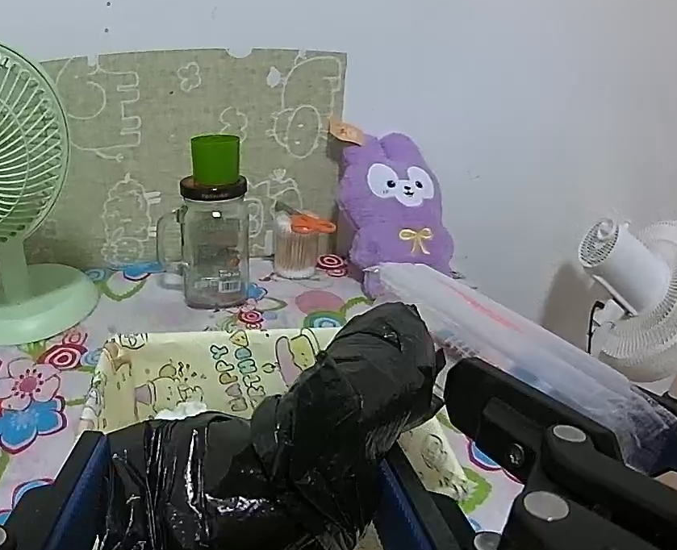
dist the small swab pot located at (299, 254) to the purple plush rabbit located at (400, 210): 5.4 inches
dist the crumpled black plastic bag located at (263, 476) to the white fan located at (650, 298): 32.5 inches
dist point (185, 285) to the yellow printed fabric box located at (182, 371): 8.9 inches
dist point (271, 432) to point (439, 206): 22.5 inches
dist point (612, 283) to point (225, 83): 25.5 inches
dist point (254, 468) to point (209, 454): 0.4 inches
